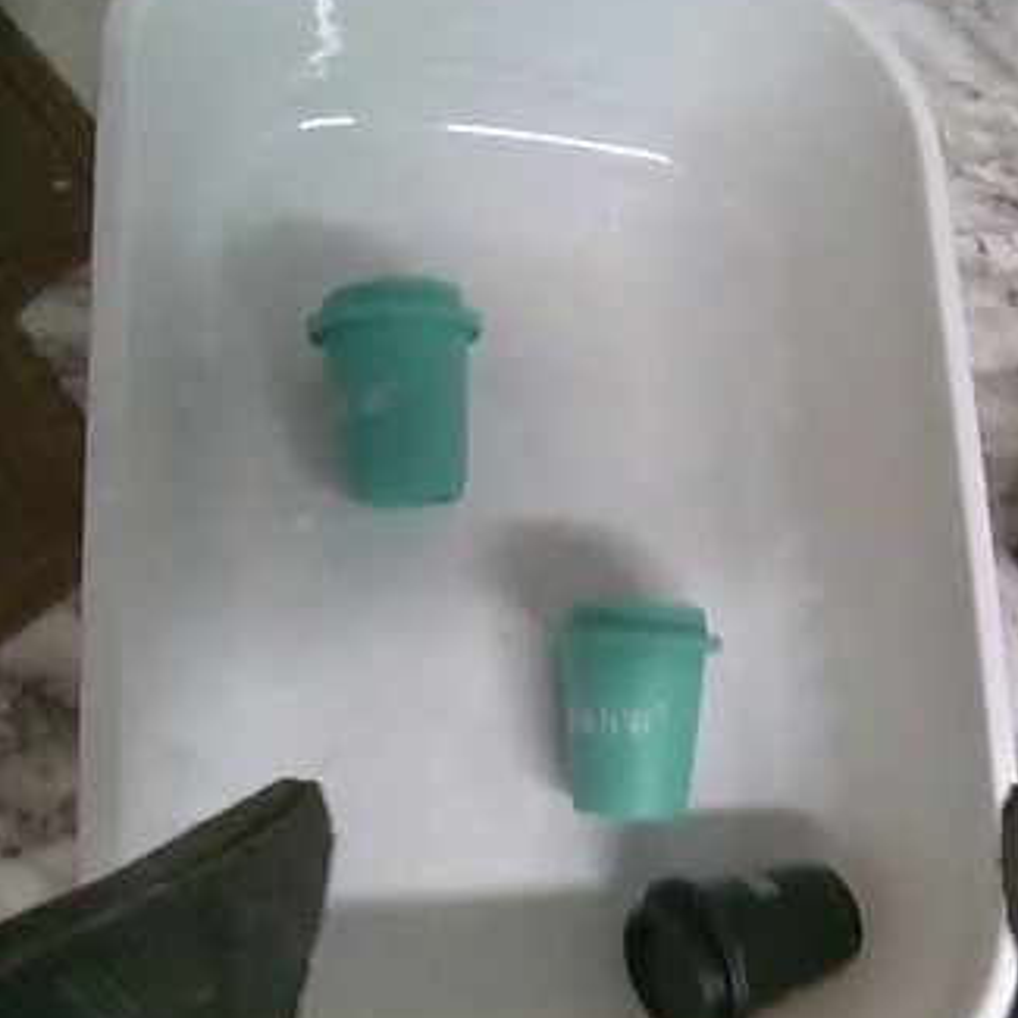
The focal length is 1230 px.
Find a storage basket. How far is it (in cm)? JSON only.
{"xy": [612, 283], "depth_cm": 29.4}
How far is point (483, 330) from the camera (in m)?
0.282
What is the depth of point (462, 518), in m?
0.273
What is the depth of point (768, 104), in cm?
28.1
